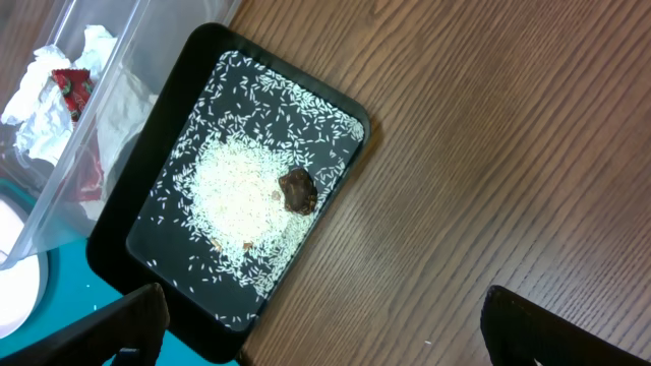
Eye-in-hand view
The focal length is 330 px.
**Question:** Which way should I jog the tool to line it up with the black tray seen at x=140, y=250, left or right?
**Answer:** Left

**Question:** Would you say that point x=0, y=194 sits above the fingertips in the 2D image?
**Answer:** Yes

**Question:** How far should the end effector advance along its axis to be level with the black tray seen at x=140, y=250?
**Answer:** Approx. 22.2 cm

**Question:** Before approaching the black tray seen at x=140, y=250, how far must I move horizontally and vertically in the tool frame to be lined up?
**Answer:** 20.1 cm to the left / 14.7 cm down

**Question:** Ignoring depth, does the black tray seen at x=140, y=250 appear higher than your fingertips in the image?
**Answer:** Yes

